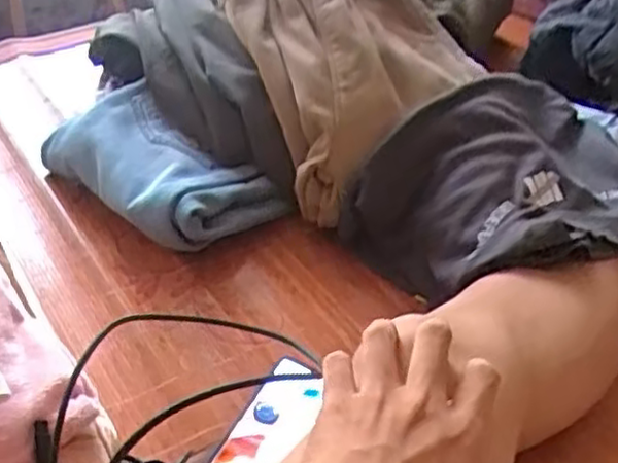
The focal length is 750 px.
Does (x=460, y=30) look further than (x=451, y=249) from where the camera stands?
Yes

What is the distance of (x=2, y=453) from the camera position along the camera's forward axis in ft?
1.433

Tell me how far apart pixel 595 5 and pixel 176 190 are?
1.976 feet

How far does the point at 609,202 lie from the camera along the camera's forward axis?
2.488 ft

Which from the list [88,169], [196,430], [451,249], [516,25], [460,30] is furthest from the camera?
[516,25]

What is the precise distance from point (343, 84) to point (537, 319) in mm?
304

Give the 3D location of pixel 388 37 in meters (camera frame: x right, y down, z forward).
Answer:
(0.075, -0.195, 0.835)

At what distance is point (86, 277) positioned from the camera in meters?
0.715

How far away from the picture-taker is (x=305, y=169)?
758 mm

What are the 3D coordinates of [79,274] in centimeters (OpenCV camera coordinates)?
(-22.5, 4.0, 71.9)

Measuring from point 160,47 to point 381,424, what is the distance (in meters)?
0.657

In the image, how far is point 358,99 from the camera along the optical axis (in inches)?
30.35

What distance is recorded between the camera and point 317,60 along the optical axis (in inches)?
30.92

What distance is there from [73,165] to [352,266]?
0.318 m

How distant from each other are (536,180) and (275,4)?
323mm

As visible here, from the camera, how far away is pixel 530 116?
0.824 meters

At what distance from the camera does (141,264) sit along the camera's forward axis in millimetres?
731

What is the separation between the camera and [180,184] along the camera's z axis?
2.405ft

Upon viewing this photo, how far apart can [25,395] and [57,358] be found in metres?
0.047

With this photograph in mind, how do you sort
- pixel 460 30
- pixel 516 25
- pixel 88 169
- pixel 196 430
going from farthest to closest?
1. pixel 516 25
2. pixel 460 30
3. pixel 88 169
4. pixel 196 430

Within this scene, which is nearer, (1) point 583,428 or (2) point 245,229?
(1) point 583,428

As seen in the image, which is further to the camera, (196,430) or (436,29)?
(436,29)

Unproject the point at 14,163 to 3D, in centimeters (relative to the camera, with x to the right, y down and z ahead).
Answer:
(-33.6, -8.1, 83.7)
